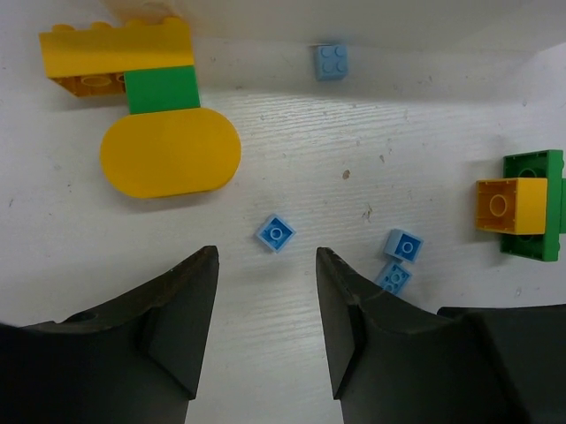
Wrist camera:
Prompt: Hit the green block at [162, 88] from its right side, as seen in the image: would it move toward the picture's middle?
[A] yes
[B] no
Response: B

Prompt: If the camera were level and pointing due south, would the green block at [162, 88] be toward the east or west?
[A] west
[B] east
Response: B

